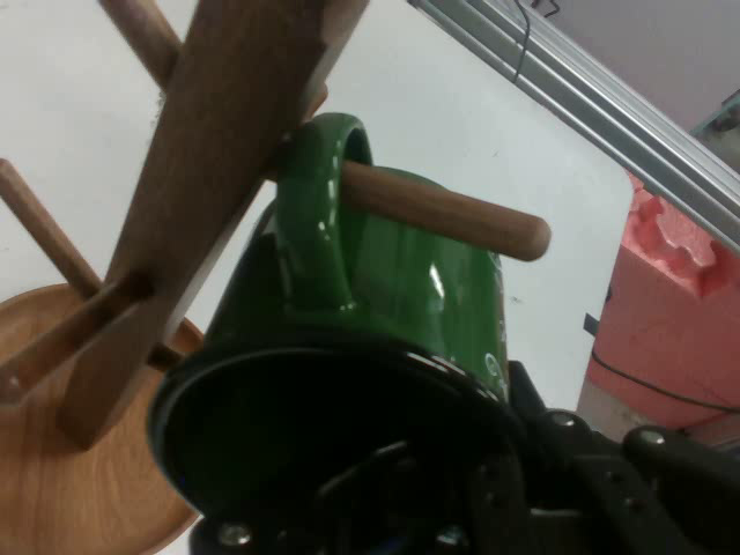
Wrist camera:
nearer of the surface at x=295, y=74 and the surface at x=621, y=281:
The surface at x=295, y=74
nearer of the surface at x=637, y=266 and the surface at x=537, y=164:
The surface at x=537, y=164
nearer of the surface at x=505, y=123 and the surface at x=4, y=305:
The surface at x=4, y=305
